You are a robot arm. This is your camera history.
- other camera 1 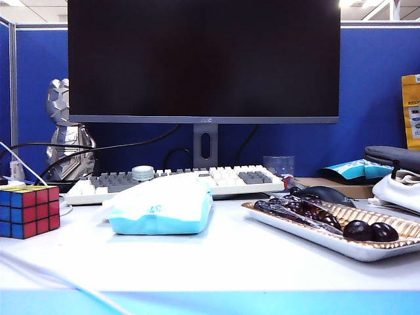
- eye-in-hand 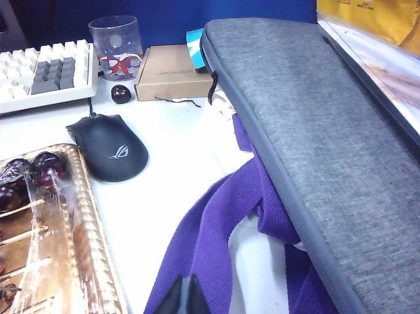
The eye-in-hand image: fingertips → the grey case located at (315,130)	0.160 metres.
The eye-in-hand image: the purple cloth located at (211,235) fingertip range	0.108 metres.
